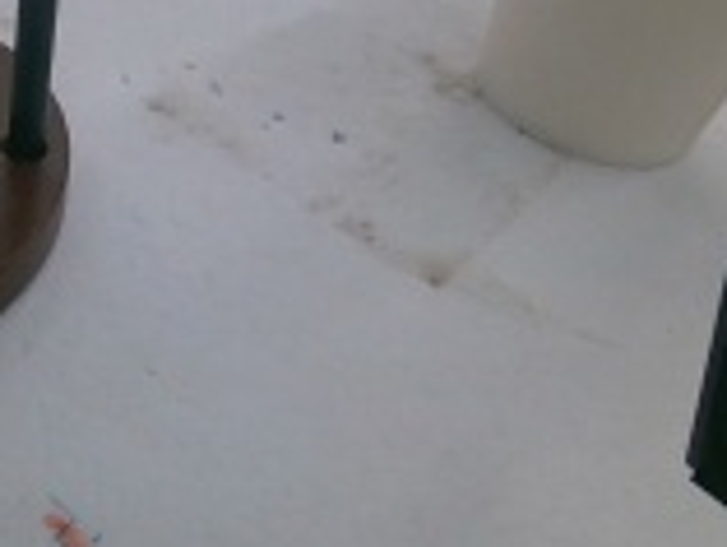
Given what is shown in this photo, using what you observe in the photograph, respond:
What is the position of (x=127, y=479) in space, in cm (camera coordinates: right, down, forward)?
(-3.4, 3.0, 14.2)

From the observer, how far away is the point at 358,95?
24.2cm

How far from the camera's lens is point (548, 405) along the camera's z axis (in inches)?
7.14

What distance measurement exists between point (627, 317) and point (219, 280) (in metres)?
0.08

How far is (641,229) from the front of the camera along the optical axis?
0.758 feet

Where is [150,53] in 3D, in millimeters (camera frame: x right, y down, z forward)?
(-50, -52, 231)

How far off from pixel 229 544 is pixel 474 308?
0.243 ft

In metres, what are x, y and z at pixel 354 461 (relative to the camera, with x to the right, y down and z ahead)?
(-0.002, 0.029, 0.158)

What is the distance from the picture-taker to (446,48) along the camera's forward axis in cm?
27.1

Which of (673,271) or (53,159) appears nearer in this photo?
(53,159)

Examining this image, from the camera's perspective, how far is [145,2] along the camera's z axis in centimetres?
24.8

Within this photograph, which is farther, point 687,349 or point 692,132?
point 692,132

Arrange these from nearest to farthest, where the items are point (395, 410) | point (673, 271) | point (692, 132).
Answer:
point (395, 410), point (673, 271), point (692, 132)

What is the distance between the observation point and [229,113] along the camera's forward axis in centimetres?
22.1

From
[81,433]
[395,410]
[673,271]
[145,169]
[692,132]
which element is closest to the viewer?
[81,433]

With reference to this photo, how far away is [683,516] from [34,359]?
104 mm

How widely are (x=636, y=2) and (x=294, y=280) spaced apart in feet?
0.31

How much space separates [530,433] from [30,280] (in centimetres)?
8.6

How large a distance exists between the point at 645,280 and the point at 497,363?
0.156 feet

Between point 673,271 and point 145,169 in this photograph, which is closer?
point 145,169

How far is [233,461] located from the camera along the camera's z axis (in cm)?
15.1

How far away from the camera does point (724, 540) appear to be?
17.1 cm

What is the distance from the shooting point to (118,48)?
0.23m
